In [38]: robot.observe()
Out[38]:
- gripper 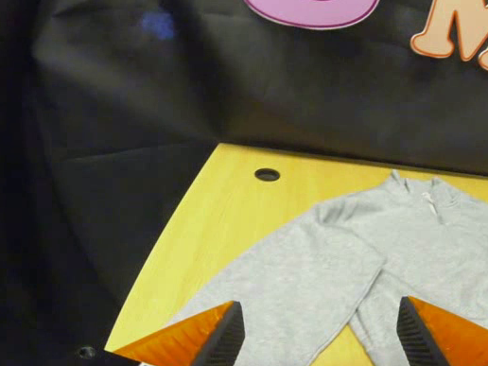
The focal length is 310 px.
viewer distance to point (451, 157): 653 millimetres
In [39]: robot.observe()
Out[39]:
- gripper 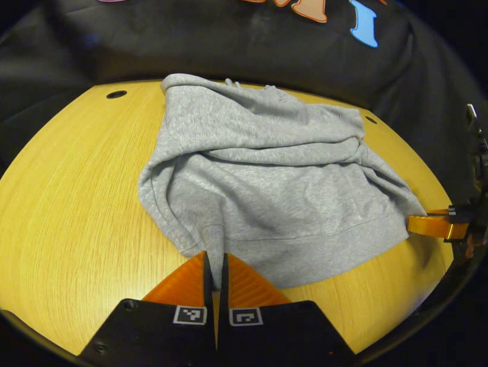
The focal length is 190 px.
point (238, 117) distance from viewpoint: 249 millimetres
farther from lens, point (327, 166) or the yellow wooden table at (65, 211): point (327, 166)
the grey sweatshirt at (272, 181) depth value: 218 millimetres
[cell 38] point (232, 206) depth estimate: 550 millimetres
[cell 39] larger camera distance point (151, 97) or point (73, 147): point (151, 97)
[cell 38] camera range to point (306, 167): 694 millimetres
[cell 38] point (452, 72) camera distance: 513 millimetres
